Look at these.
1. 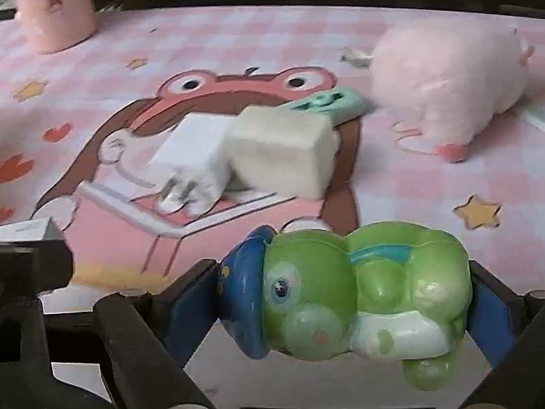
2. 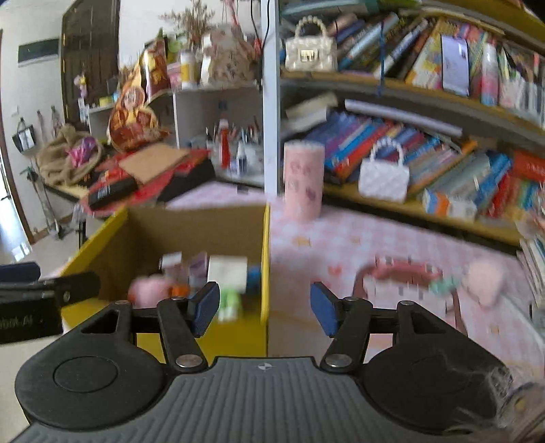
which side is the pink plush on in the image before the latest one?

right

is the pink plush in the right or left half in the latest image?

left

